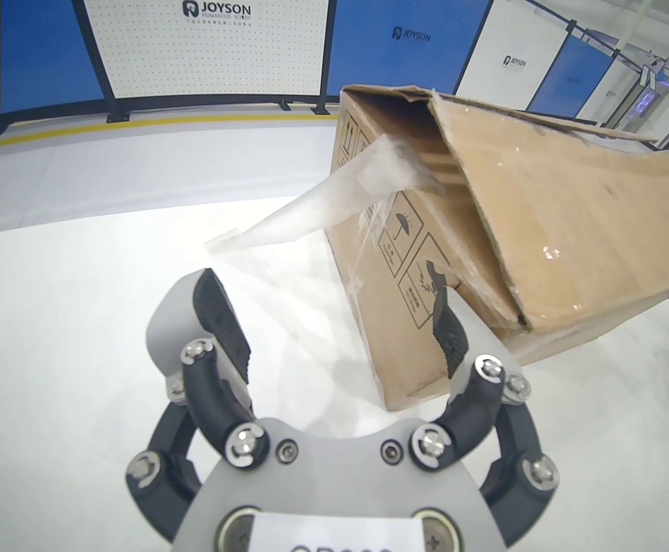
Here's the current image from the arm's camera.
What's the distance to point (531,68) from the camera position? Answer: approximately 259.4 cm
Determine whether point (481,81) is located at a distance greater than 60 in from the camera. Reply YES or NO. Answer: YES
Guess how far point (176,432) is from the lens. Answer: approximately 7.7 cm
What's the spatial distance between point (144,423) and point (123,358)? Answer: approximately 6.1 cm
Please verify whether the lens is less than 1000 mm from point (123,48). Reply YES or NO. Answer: NO
